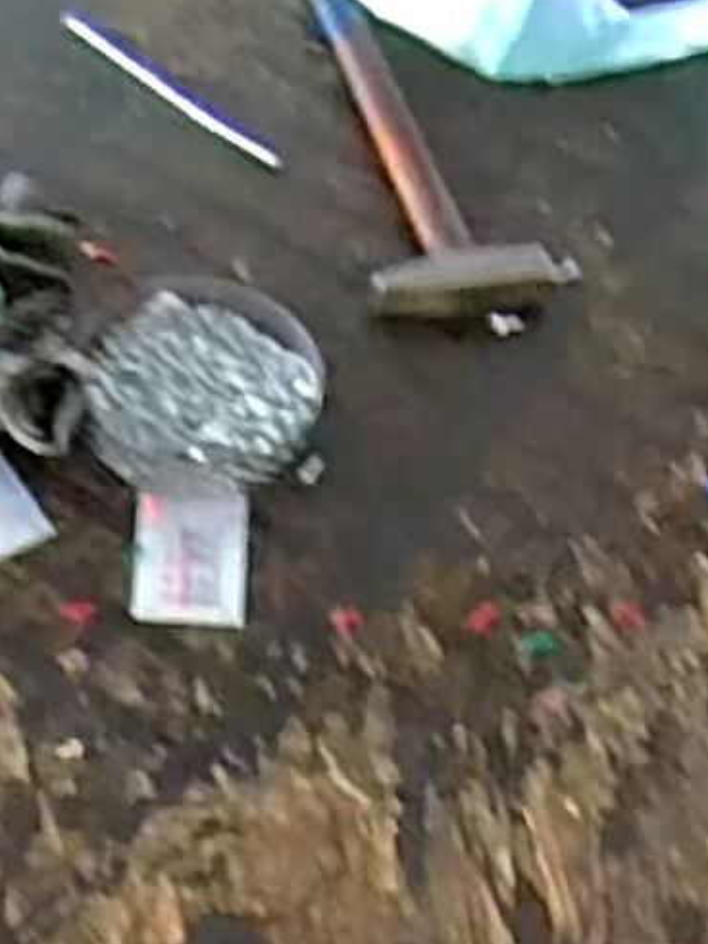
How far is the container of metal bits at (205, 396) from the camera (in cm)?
81.2
